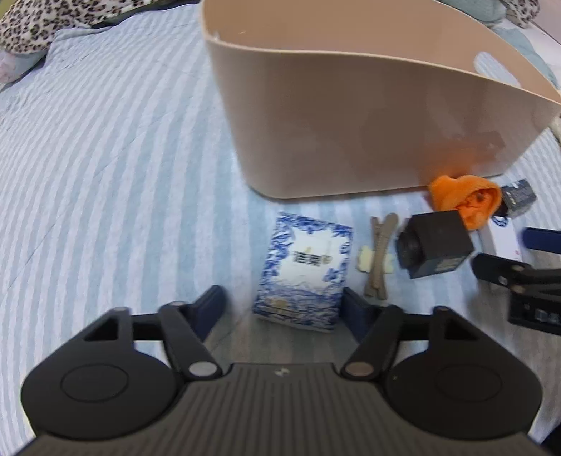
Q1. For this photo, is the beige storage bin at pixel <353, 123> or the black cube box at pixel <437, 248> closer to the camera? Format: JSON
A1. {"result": "beige storage bin"}

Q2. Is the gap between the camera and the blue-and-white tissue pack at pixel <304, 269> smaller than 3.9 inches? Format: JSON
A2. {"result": false}

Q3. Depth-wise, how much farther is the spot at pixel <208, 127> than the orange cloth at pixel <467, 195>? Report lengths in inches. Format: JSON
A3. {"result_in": 2.3}

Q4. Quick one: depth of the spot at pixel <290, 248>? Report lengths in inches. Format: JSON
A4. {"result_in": 6.0}

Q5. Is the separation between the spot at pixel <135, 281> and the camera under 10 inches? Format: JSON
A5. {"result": true}

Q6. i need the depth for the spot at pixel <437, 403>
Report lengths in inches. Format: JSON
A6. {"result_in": 1.7}

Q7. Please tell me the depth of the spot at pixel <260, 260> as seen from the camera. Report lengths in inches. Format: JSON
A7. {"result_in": 6.7}

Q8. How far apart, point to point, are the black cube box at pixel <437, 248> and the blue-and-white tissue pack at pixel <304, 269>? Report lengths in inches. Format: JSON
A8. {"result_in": 3.2}

